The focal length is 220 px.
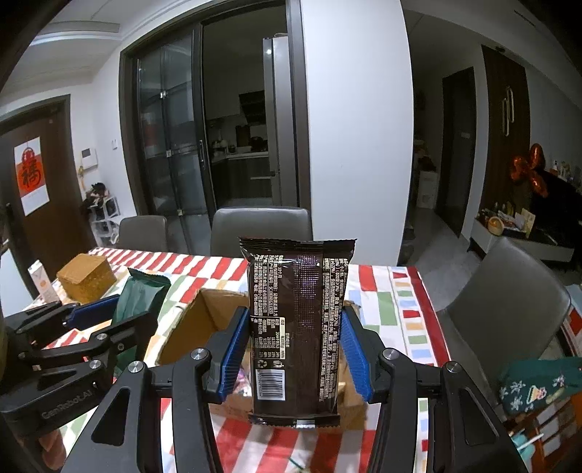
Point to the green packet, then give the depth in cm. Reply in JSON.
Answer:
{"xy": [140, 295], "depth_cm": 13.7}

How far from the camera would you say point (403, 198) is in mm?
1206

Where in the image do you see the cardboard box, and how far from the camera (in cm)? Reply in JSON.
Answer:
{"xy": [188, 326], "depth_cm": 28.2}

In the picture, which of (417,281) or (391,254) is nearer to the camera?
(417,281)

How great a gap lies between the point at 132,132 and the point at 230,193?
7.164ft

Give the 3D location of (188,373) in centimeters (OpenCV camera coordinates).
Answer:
(-3.6, 4.2, 6.2)

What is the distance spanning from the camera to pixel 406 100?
912 mm

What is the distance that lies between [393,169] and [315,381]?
1283 mm

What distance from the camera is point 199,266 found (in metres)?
0.652

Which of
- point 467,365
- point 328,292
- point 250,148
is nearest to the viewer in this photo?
point 328,292

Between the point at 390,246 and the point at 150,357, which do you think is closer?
the point at 150,357

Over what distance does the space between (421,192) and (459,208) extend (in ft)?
2.590

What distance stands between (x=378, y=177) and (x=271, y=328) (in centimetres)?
126.5

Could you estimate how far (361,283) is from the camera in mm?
548

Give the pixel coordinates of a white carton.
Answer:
(43, 282)

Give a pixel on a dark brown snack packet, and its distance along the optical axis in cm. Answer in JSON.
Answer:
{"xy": [296, 326], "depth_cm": 11.2}

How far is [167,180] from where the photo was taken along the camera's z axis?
1578 millimetres

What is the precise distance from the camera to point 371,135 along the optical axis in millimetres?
1066

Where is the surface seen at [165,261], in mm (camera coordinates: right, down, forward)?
(-447, 38, 687)

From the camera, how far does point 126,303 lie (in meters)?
0.135

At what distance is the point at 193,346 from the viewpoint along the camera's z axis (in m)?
0.287
